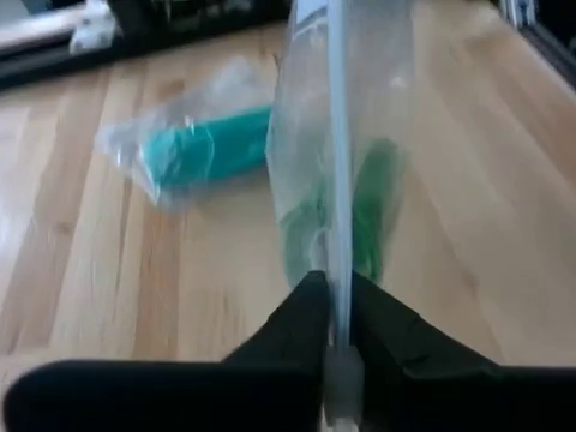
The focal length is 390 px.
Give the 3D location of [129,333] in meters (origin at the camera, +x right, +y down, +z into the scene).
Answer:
(-0.101, 0.074, 0.245)

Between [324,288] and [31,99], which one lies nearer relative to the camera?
[324,288]

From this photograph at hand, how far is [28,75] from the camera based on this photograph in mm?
444

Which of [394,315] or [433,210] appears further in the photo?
[433,210]

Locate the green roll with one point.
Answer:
(366,205)

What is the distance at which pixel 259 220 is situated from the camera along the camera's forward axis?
280 millimetres

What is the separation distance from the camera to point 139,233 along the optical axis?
0.291m

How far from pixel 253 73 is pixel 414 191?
21.2 cm

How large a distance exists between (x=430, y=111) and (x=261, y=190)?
0.501 feet

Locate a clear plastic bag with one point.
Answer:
(342, 132)

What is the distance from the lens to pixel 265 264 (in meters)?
0.257

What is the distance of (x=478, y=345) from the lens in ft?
0.673

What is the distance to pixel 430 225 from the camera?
253 millimetres

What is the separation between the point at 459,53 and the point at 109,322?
1.191 ft

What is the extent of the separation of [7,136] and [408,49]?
412 mm

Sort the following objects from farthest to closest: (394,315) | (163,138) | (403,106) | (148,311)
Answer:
(403,106)
(163,138)
(148,311)
(394,315)

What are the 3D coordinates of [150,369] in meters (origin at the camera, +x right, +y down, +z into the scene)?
(-0.012, 0.014, 0.034)

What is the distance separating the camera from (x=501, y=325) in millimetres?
209

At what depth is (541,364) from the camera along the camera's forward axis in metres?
0.195
